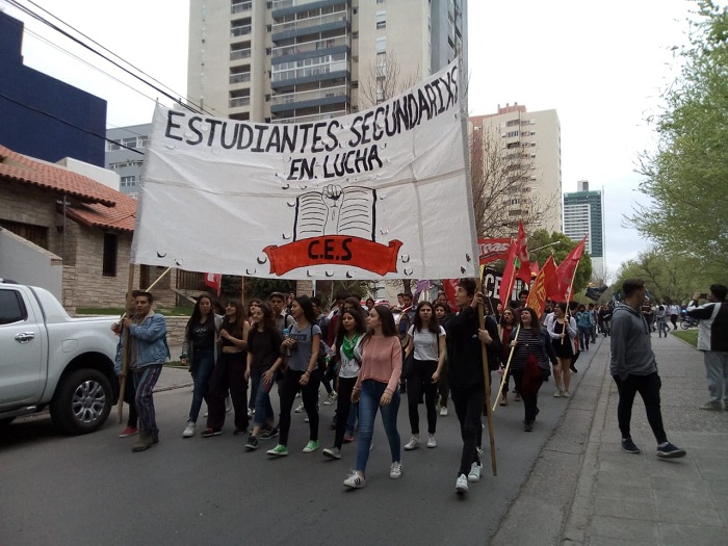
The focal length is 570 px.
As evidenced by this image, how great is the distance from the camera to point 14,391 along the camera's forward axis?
6.15 metres

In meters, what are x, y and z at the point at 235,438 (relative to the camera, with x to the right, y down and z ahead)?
(-1.57, 2.02, 6.91)

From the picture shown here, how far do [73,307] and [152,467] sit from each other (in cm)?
1304

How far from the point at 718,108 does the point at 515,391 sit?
7.81 meters

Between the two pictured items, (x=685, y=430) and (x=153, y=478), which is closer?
(x=153, y=478)

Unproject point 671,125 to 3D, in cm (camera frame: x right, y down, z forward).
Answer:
(802, -385, 1478)

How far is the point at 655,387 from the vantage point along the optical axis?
6.00m

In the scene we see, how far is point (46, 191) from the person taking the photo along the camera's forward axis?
62.8 feet

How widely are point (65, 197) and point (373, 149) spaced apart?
17156 millimetres

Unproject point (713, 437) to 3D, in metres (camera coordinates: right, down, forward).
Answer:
(4.22, 1.98, 6.83)

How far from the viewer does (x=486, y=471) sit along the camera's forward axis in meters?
5.65

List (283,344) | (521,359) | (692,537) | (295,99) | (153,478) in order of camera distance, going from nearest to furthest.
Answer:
(692,537)
(153,478)
(283,344)
(521,359)
(295,99)

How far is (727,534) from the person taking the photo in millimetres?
4004

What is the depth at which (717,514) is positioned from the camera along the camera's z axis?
438cm

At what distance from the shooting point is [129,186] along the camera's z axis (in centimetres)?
6694

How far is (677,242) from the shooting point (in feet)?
60.5

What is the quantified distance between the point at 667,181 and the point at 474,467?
1545 cm

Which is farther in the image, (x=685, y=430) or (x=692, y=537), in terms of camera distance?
(x=685, y=430)

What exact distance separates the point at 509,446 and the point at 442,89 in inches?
163

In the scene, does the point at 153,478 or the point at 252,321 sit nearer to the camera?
the point at 153,478

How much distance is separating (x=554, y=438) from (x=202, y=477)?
443cm

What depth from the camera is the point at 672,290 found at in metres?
65.6

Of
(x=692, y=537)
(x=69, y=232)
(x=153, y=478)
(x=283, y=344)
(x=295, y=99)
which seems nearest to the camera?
(x=692, y=537)
